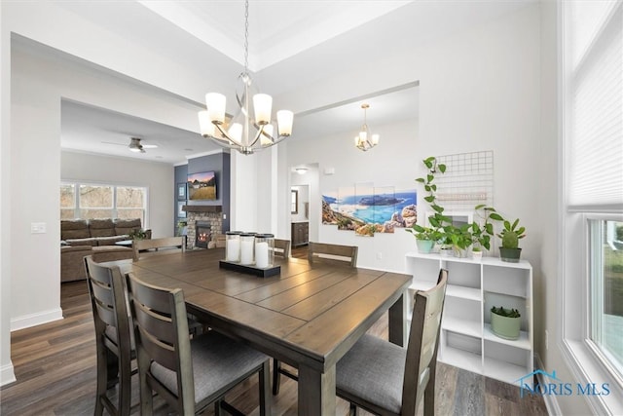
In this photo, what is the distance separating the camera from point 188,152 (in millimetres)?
6789

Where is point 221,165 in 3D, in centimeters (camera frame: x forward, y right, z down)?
(645, -232, -110)

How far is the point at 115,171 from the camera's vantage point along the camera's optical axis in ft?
23.9

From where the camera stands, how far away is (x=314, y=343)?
791mm

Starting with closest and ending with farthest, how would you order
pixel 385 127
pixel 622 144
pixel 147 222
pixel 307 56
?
pixel 622 144 → pixel 307 56 → pixel 385 127 → pixel 147 222

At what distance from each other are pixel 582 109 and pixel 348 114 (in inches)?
131

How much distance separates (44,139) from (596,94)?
461cm

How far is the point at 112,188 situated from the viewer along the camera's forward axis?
24.2 feet

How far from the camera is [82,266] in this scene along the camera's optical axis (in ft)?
13.9

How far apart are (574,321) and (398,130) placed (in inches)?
155

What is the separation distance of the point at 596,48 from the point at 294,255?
623 centimetres

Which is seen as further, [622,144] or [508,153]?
[508,153]

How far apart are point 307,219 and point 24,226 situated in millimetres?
6800

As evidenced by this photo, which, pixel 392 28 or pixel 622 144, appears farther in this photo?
pixel 392 28

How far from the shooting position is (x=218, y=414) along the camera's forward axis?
4.38 feet

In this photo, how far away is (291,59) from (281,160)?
334 cm

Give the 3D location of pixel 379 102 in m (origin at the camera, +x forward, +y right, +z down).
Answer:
(3.81, 1.03, -1.60)

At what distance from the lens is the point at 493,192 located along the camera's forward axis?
205cm

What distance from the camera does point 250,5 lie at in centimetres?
227

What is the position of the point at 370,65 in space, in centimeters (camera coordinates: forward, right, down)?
(269, 63, -153)

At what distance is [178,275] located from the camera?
158 cm

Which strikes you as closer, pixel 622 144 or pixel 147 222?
pixel 622 144

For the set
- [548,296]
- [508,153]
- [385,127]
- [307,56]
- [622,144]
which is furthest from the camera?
[385,127]
